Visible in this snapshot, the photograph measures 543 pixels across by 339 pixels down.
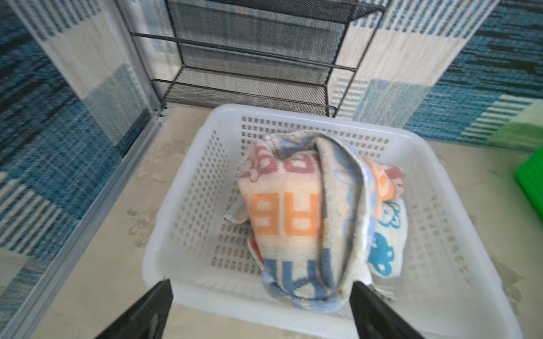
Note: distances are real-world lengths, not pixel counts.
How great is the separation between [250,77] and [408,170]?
0.345 m

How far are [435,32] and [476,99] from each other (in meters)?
0.196

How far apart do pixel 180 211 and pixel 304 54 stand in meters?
0.358

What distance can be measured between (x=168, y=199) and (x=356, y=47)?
41.5 cm

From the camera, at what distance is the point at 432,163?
270 mm

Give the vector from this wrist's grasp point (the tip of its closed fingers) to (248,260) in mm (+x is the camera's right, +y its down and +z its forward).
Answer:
(-18, 81, 183)

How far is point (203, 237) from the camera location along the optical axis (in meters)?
0.278

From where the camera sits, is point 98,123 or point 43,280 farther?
point 98,123

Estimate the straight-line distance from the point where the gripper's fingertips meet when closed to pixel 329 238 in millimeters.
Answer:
106

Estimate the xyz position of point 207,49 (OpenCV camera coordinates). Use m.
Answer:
(-0.111, -0.224, 0.399)

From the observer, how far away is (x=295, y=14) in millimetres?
336

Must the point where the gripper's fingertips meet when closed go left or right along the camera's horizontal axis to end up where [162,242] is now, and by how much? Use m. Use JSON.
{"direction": "left", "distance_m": 0.101}

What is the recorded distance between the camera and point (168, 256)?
8.01 inches

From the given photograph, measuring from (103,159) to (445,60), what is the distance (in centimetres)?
69.8

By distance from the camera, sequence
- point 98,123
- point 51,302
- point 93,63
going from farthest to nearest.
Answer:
point 98,123, point 93,63, point 51,302

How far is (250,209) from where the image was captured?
0.210 meters

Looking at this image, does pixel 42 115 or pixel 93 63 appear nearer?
pixel 42 115

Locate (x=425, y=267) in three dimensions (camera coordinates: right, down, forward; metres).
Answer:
(0.210, 0.123, 0.241)

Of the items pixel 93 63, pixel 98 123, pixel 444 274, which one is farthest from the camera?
pixel 98 123

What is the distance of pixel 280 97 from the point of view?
43.1cm

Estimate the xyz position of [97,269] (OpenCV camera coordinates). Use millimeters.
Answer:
(-229, 139, 266)

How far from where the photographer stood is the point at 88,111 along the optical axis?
0.341 metres

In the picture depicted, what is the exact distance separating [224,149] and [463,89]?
51.3 centimetres

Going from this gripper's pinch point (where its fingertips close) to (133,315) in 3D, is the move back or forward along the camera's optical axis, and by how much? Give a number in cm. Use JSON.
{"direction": "back", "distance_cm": 2.1}

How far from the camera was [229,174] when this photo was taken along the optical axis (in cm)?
35.8

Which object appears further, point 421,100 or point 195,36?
point 421,100

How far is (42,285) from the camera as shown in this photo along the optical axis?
0.285 meters
